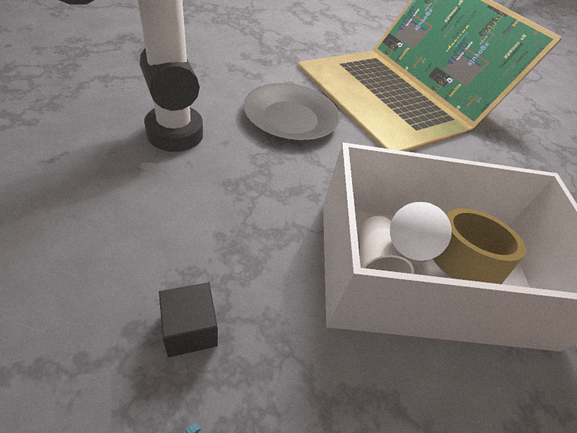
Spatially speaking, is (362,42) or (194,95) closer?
(194,95)

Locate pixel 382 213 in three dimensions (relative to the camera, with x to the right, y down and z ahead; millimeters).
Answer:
(145, -4, 575)

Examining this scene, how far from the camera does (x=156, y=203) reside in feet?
1.738

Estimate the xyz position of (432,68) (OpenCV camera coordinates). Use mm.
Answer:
(319, -327, 827)

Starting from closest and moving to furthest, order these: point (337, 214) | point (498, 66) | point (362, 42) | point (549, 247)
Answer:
point (337, 214), point (549, 247), point (498, 66), point (362, 42)

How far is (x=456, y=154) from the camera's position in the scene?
0.711 metres

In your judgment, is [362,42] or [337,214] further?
[362,42]

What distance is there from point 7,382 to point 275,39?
0.856 meters

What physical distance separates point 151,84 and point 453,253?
1.462 ft

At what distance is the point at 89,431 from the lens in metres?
0.343

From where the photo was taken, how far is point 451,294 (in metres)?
0.375

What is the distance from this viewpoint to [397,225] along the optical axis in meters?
0.421

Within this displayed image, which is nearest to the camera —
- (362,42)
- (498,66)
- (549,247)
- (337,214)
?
(337,214)

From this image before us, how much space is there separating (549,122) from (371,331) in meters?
0.726

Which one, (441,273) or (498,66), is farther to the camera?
(498,66)

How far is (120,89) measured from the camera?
2.277 feet

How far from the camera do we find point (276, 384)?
39.3 cm

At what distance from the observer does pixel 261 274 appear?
478 mm

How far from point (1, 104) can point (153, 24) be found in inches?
13.71

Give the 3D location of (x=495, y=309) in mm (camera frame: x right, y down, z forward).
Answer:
(218, 98, 394)

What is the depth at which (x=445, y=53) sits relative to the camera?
2.661 ft

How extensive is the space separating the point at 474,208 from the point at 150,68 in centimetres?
51.0

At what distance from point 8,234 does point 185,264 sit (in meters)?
0.221
